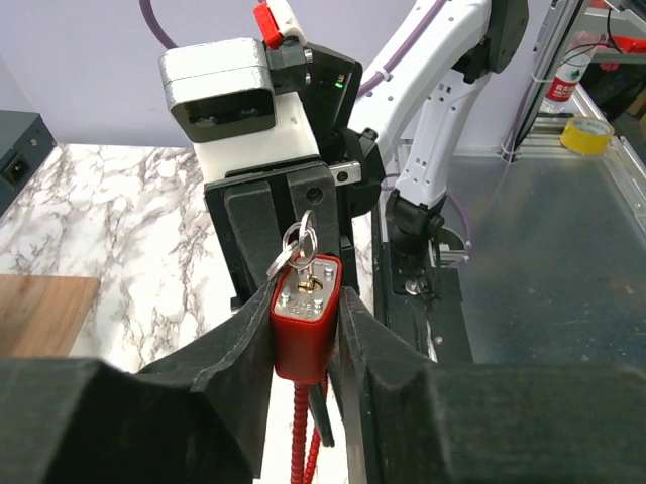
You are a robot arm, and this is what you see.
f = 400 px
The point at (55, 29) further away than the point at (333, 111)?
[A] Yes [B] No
[A]
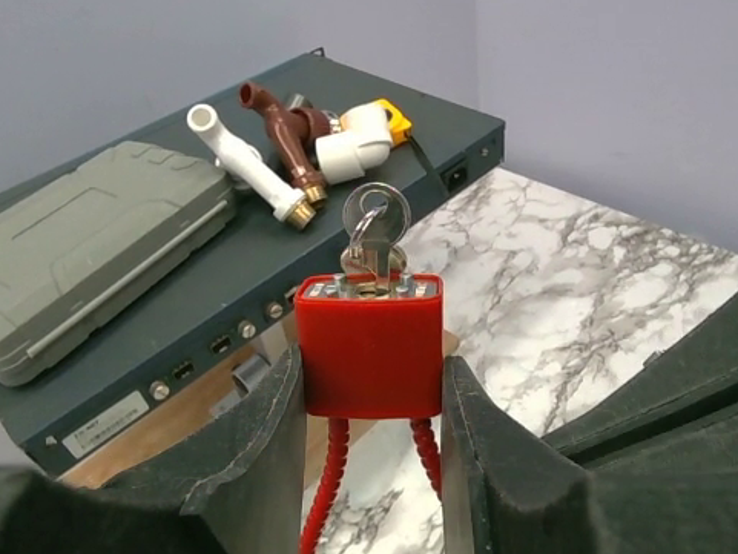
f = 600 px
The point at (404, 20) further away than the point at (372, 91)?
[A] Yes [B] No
[A]
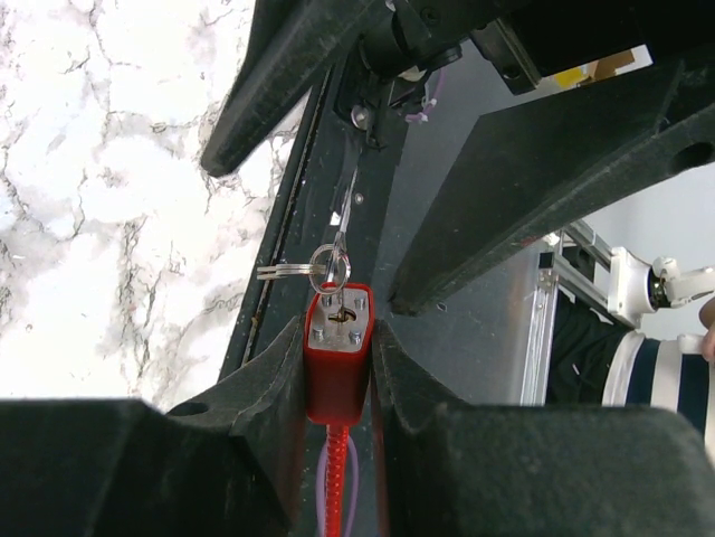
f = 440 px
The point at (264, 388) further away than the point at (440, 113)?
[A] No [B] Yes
[A]
